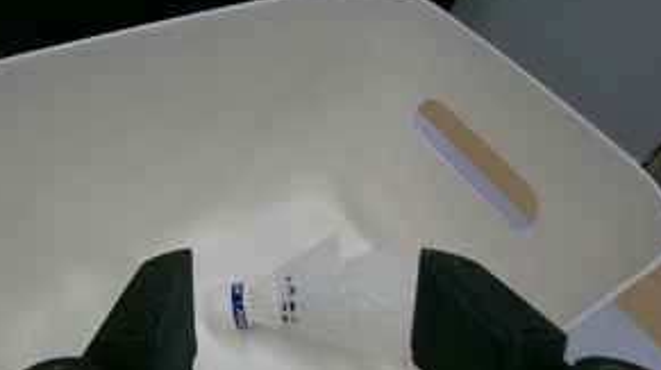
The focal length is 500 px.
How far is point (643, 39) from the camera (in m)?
1.110
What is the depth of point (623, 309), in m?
0.345
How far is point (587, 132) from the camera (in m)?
0.189
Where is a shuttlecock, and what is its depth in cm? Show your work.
Pixel: (310, 303)
Opposite edges: (307, 338), (324, 240)
Size in pixels = √((324 − 307)² + (338 − 240)²) = 99 px
Physical size ≈ 5.4 cm
Distance from the camera = focal length × physical size ÷ size in pixels = 500 × 5.4 ÷ 99 = 27.3 cm
